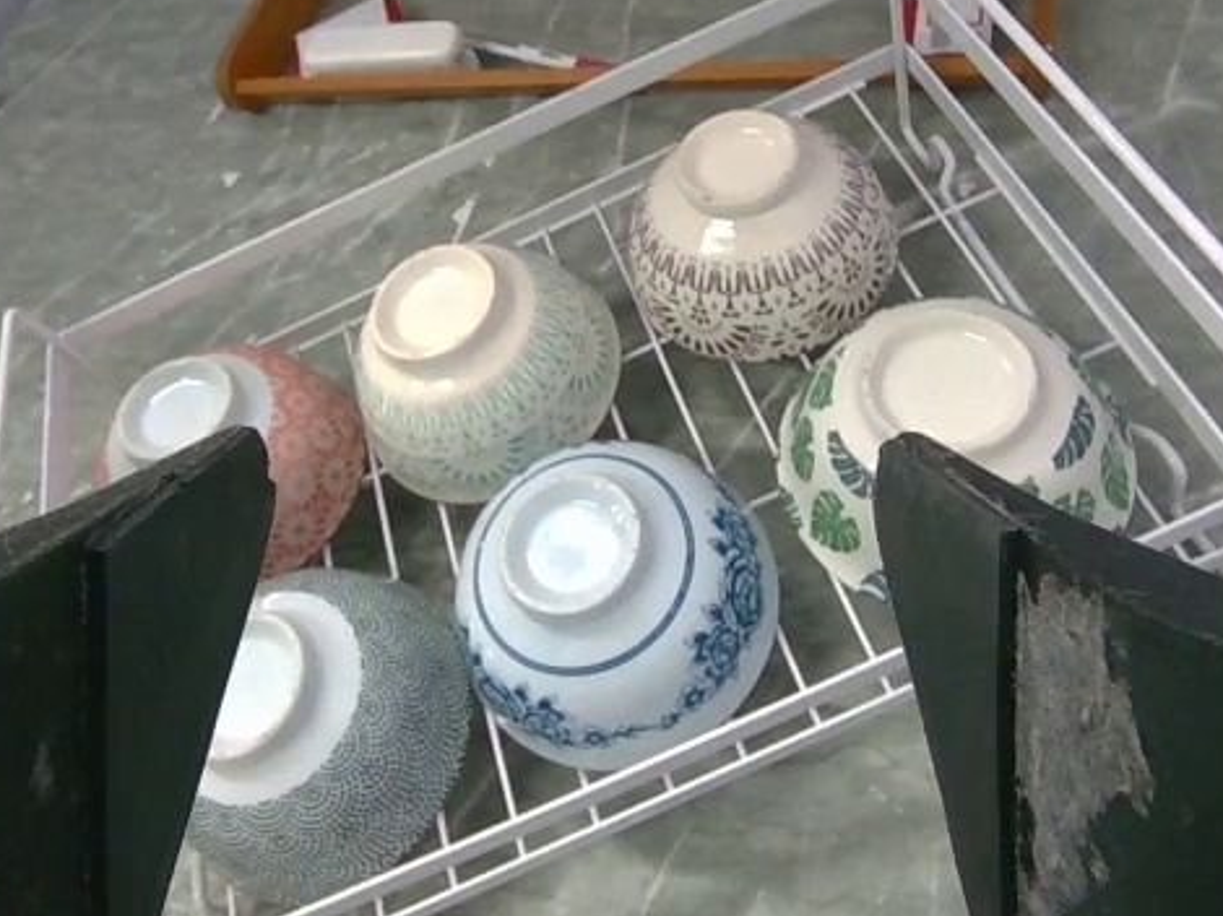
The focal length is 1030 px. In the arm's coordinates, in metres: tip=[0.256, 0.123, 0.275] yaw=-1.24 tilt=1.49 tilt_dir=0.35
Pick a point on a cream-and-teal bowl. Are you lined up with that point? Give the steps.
Cream-and-teal bowl: pixel (969, 373)
Spot straight below the gripper: (823, 786)
Gap right in the image ≈ 0.070 m
Gap up in the image ≈ 0.102 m
Image right, in the arm's axes = (cos(yaw), sin(yaw)) = (cos(-1.24), sin(-1.24)) = (0.325, -0.946)
Image up, in the arm's axes = (-sin(yaw), cos(yaw)) = (0.946, 0.325)
Move = gap right × image right + gap up × image up = 0.070 × (0.325, -0.946) + 0.102 × (0.946, 0.325) = (0.119, -0.033) m
Goal = tip + move = (0.256, 0.123) + (0.119, -0.033) = (0.375, 0.090) m
Length of the move = √(0.119² + (-0.033)²) = 0.123 m
Lined up (within 0.02 m)? 0.123 ≥ 0.02, so no
